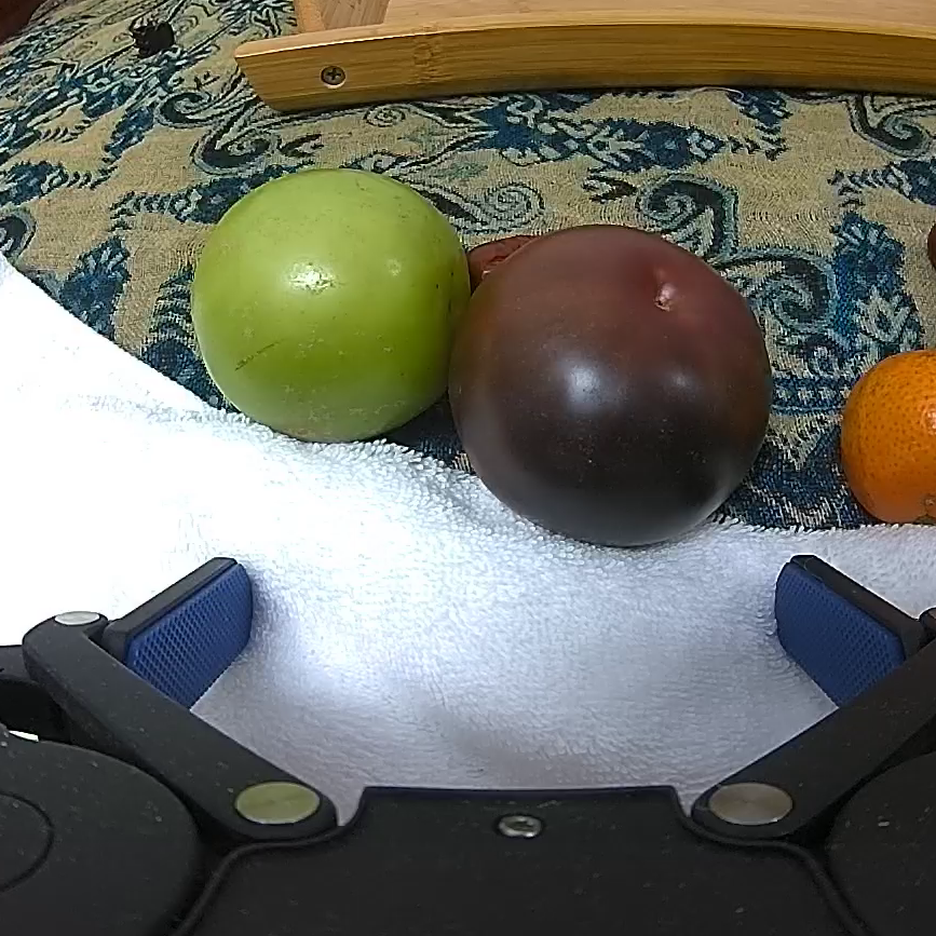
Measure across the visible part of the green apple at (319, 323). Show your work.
True size: about 5.5 cm
Endpoints: (290, 437), (360, 170)
Size in pixels = sqrt((360 - 290)^2 + (437 - 170)^2) = 276 px
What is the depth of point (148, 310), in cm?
20.2
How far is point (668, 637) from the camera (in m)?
0.14
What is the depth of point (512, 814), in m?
0.06
